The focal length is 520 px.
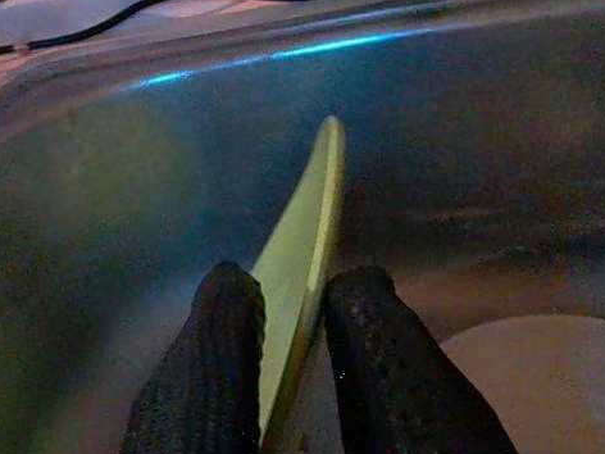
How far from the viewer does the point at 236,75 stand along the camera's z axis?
0.289 metres

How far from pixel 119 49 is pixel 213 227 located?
0.131 meters

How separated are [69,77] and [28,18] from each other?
11.6 cm

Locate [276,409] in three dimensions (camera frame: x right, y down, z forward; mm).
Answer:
(-5, 33, 90)

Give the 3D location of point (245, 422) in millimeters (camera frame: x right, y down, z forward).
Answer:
(-7, 25, 63)

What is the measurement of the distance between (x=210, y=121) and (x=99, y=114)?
2.54 inches

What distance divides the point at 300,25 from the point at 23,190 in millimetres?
180

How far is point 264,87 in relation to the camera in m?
0.291

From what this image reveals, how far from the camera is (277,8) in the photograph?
33.5cm

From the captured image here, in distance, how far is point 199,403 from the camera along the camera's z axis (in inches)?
2.42

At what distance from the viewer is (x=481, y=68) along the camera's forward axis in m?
0.269

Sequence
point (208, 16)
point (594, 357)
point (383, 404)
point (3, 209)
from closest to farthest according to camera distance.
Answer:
point (383, 404)
point (3, 209)
point (594, 357)
point (208, 16)

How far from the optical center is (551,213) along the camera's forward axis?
0.305 metres

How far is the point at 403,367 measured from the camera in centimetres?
6.9

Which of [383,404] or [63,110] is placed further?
[63,110]

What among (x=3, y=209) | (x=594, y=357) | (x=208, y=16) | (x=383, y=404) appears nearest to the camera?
(x=383, y=404)

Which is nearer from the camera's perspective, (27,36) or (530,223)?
(530,223)

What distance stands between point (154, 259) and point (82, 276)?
0.048 metres

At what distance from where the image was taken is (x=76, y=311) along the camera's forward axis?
297 mm

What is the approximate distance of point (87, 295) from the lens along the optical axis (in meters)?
0.303

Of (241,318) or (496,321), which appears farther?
(496,321)

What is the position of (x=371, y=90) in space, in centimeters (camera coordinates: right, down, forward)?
(3.6, -7.4, 28.4)

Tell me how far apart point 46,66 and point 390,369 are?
344mm
